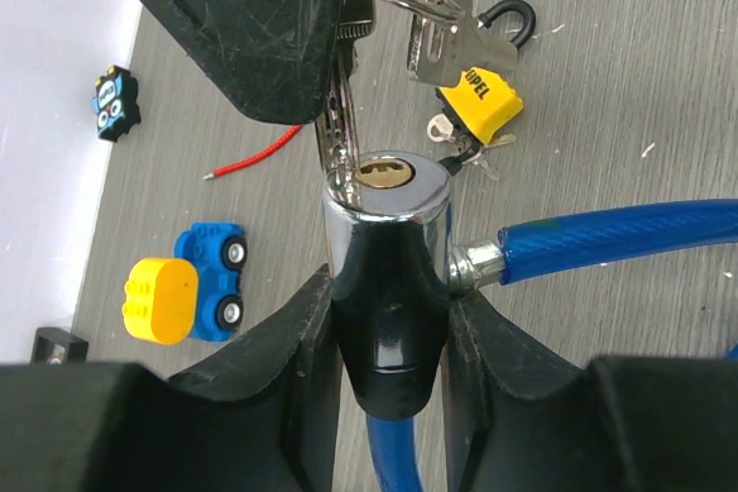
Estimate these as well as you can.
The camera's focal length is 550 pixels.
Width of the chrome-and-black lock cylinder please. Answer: 0.022 meters
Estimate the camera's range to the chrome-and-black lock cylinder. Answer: 0.093 meters
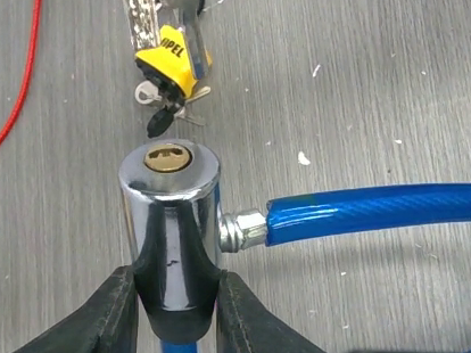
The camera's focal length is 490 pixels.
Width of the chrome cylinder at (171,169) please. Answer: 0.022 meters
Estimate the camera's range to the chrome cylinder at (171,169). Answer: 0.117 meters
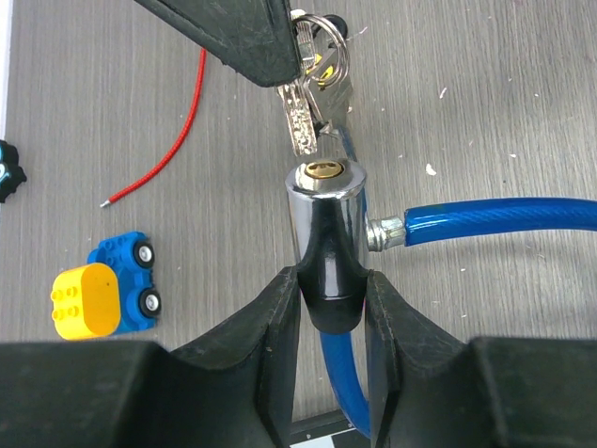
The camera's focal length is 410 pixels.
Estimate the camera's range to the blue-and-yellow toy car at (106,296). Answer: 0.355 meters
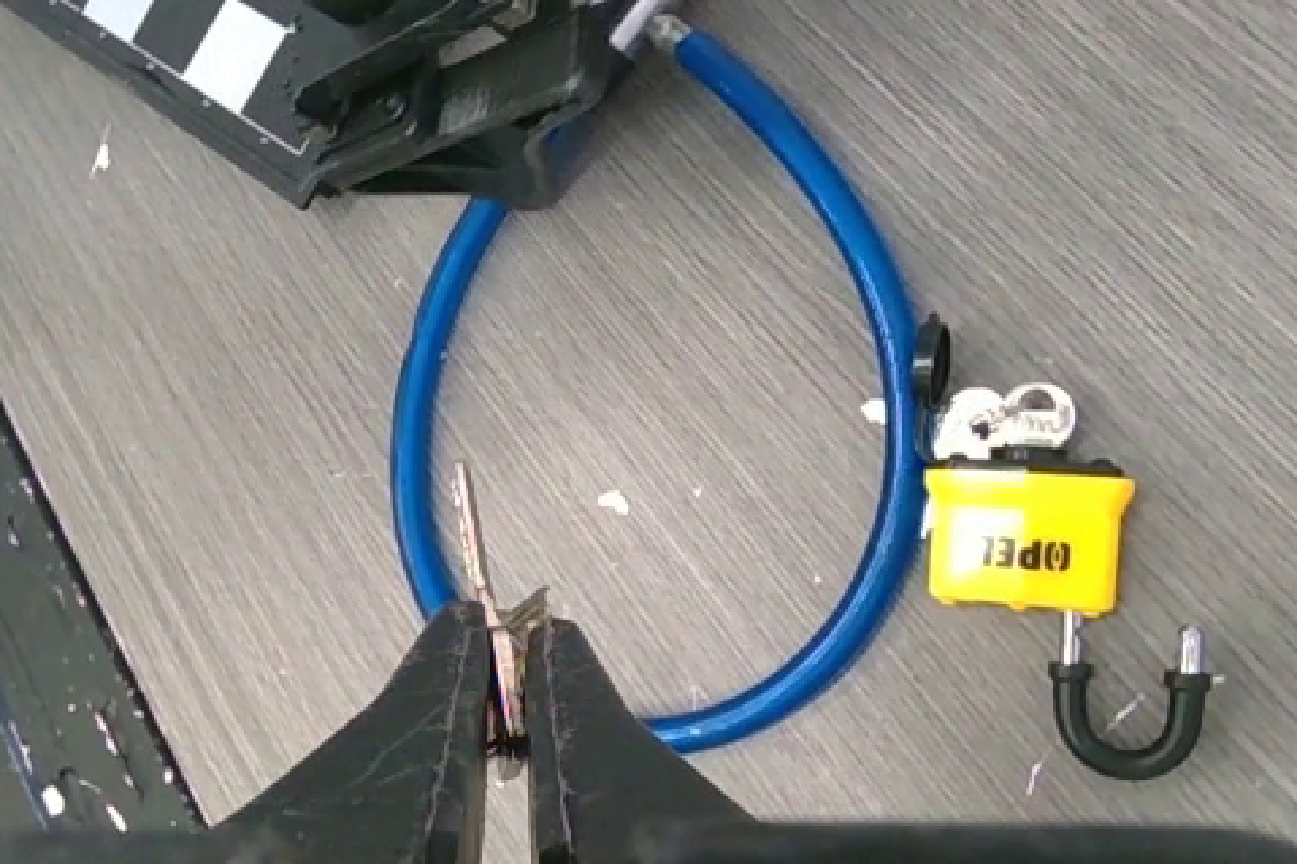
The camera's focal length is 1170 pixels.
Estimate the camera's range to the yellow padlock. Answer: 0.292 meters
